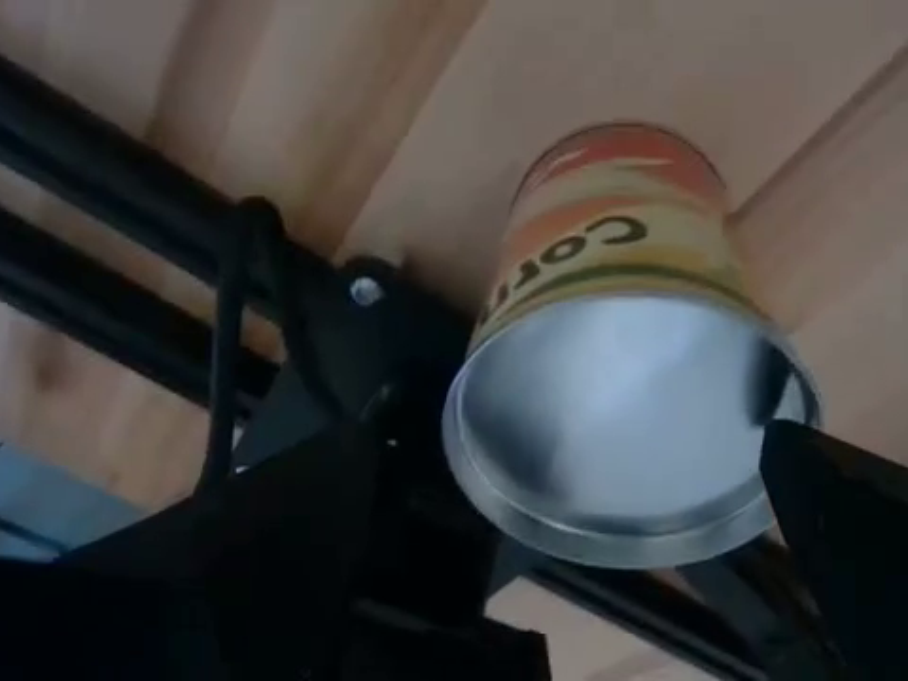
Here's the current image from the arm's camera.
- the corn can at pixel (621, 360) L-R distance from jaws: Right by 0.6 centimeters
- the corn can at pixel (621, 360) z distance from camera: 10.7 centimeters
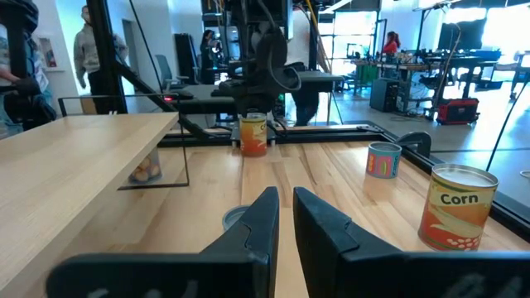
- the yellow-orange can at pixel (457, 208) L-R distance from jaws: Right by 22.1 centimeters
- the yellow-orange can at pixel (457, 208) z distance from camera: 31.9 centimeters
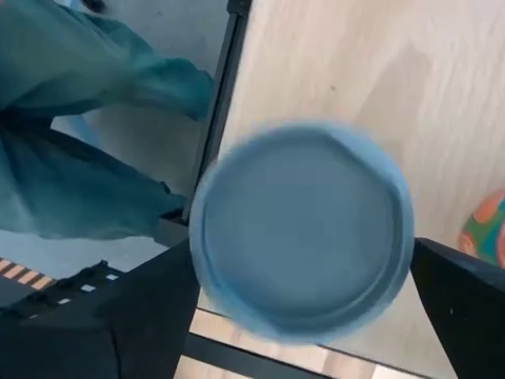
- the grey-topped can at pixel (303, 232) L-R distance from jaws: Left by 0.3 centimeters
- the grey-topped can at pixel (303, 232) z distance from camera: 10.4 centimeters
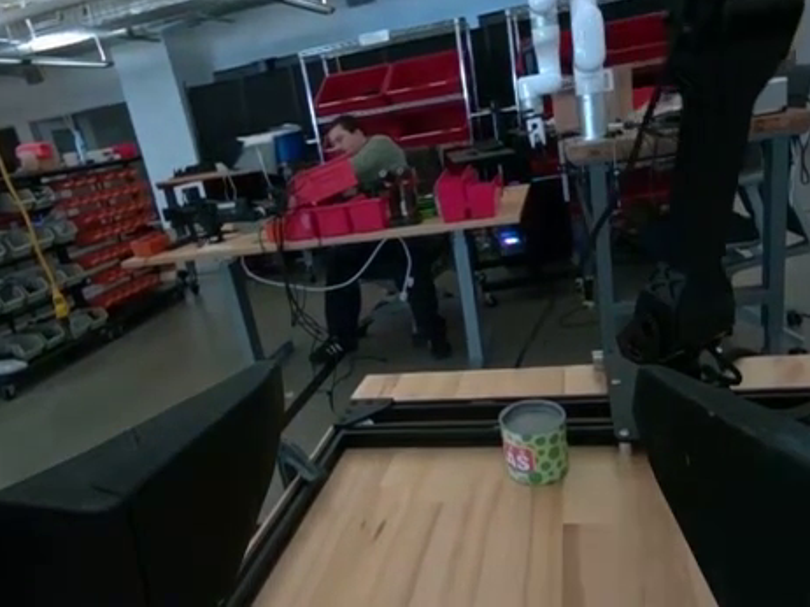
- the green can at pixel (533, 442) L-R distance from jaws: Right by 9.4 centimeters
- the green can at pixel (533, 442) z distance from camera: 53.0 centimeters
